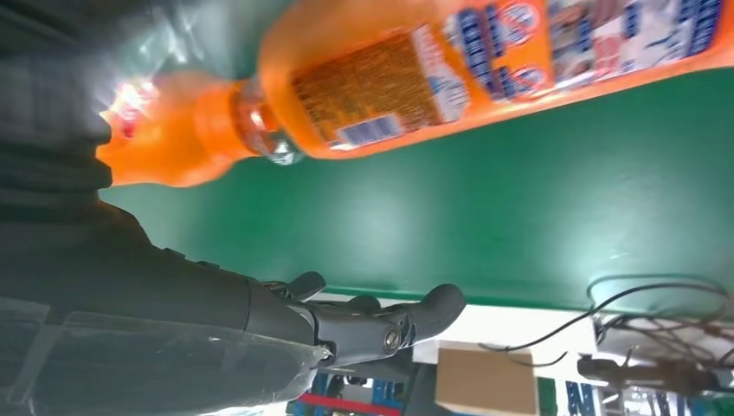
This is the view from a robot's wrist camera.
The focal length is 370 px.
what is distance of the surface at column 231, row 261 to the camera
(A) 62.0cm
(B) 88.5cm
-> (A) 62.0cm
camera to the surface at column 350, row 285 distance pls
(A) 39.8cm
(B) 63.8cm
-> (B) 63.8cm
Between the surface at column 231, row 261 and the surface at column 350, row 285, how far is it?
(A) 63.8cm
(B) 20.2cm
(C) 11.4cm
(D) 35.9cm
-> (B) 20.2cm
